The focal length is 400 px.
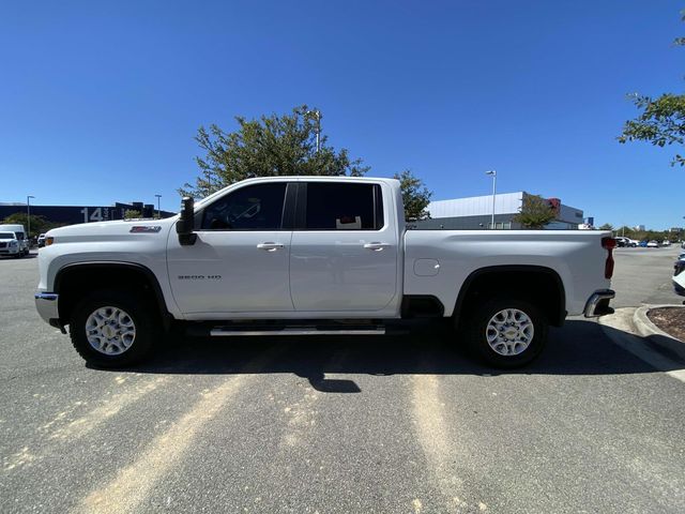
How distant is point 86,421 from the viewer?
326 centimetres

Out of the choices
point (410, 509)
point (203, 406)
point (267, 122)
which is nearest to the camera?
point (410, 509)

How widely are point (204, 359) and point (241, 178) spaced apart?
10057 mm

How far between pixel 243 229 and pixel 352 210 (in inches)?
48.0

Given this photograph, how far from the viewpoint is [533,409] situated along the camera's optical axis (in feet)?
11.4

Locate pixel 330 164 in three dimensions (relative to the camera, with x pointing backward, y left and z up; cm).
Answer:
(-1521, 47, 355)

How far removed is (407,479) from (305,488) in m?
0.65

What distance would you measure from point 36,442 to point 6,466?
0.29 metres

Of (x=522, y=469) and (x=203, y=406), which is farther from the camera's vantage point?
(x=203, y=406)

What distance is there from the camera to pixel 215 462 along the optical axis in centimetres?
271

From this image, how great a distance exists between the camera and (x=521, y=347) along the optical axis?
4367 mm

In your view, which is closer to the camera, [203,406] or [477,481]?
[477,481]

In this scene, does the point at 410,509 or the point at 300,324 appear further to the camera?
the point at 300,324

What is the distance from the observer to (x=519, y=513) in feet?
7.41

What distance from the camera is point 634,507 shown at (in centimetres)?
232

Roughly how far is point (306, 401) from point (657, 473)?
103 inches

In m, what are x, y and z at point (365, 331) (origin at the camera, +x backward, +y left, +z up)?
(-4.25, -0.25, -0.80)

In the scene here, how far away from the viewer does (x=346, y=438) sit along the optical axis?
2.99 m

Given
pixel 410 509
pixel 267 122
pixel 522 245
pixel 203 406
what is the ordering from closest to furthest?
1. pixel 410 509
2. pixel 203 406
3. pixel 522 245
4. pixel 267 122

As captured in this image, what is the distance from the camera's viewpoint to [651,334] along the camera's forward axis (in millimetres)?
5703

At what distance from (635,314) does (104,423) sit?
26.0 feet

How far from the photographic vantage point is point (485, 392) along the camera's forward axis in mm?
3818

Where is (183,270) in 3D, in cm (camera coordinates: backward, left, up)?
(-418, 168, -14)
